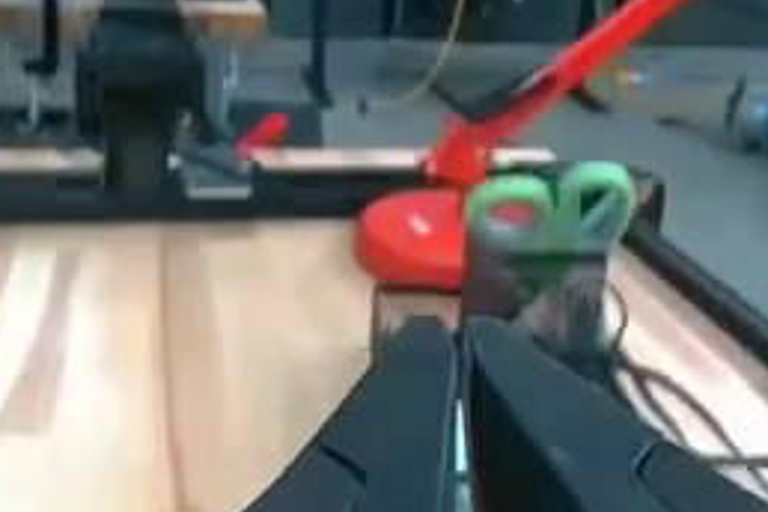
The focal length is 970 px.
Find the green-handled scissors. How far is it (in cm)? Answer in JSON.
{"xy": [540, 215], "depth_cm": 43.8}
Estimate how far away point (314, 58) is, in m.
4.433
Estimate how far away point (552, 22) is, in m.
4.912
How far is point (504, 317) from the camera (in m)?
0.501
